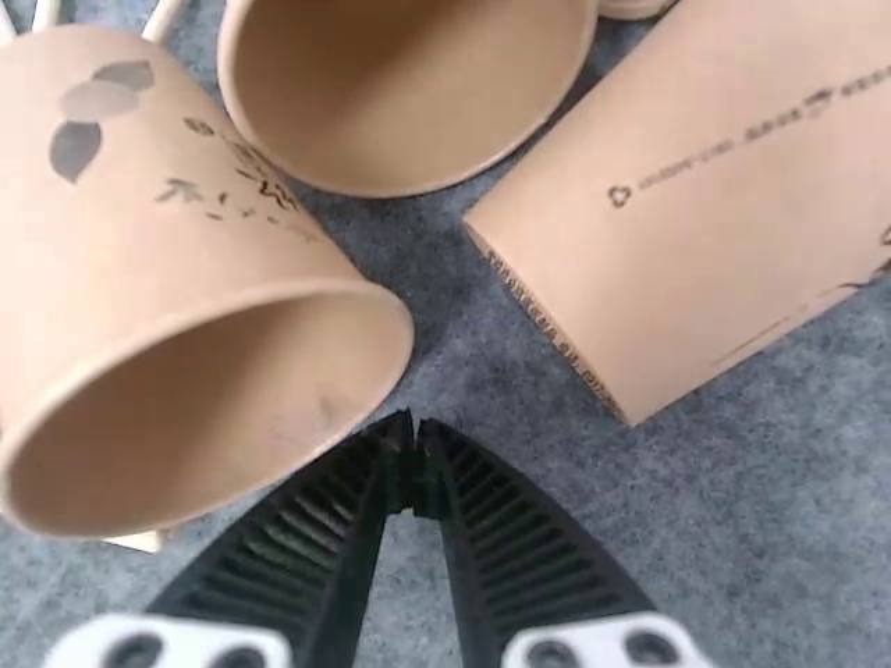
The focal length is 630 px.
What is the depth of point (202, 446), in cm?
14.2
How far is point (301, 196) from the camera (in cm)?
16.8
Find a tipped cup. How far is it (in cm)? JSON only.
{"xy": [183, 363], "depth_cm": 15.2}
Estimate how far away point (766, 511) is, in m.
0.140
